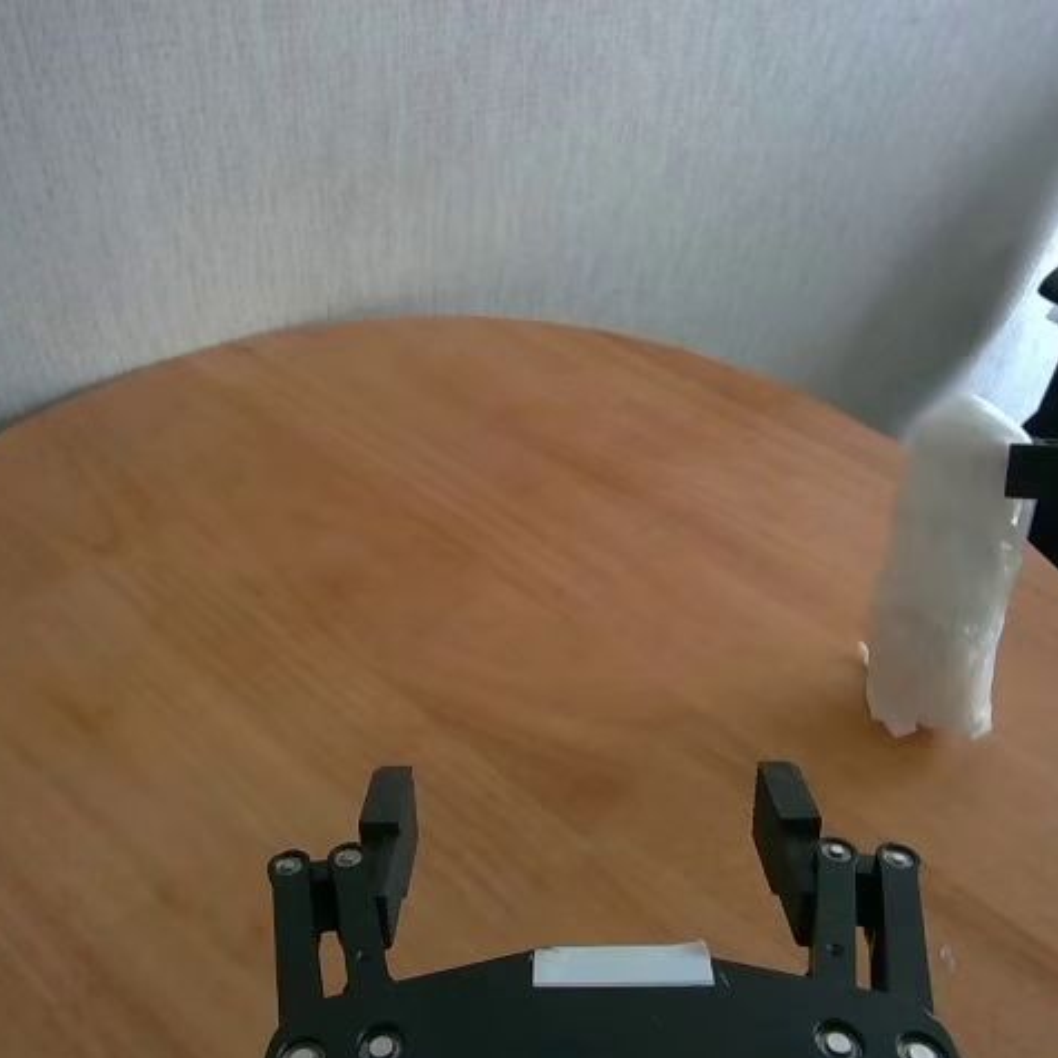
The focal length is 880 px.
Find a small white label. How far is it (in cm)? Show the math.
Location: (615, 965)
Edges: (533, 965), (711, 965)
Size in pixels = 711 - 533 = 178 px
True size ≈ 2.3 cm
Depth = focal length · true size / size in pixels = 880 · 2.3 / 178 = 11.4 cm
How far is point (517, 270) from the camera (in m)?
0.613
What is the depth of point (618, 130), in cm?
58.7
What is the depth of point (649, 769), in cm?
33.6
